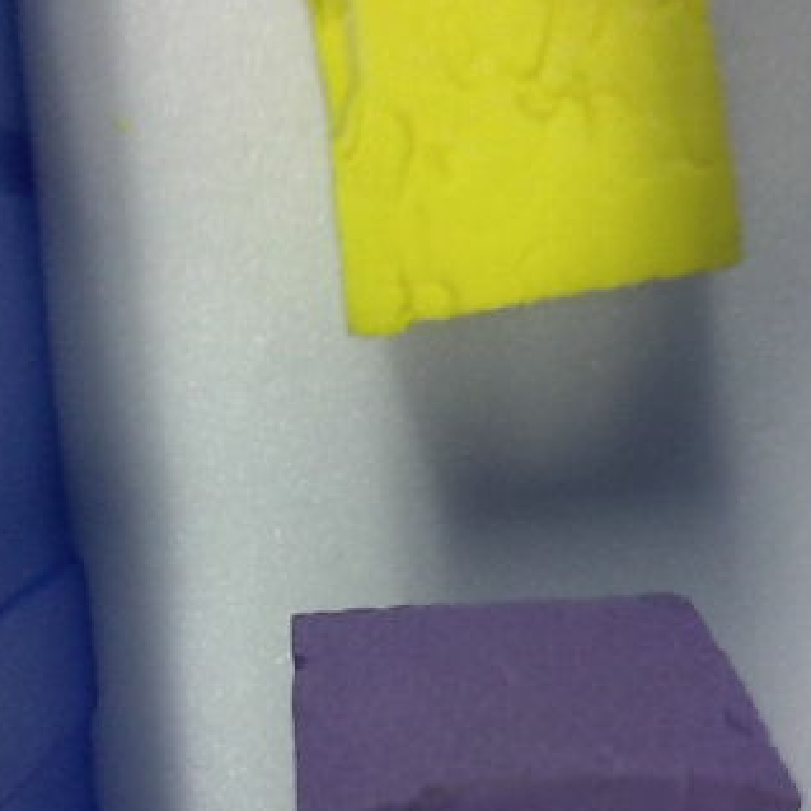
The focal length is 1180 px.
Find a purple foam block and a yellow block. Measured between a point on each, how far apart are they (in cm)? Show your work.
Purple foam block: at (540, 781), depth ≈ 12.3 cm
Yellow block: at (512, 26), depth ≈ 16.4 cm
Offset across the image ≈ 9.5 cm
Depth offset = 16.4 − 12.3 = 4.1 cm
Distance = √(offset across the image² + depth offset²) = √(9.5² + 4.1²) = 10.3 cm
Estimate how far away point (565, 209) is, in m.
0.169
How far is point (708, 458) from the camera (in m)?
0.234
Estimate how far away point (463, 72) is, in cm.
16.6
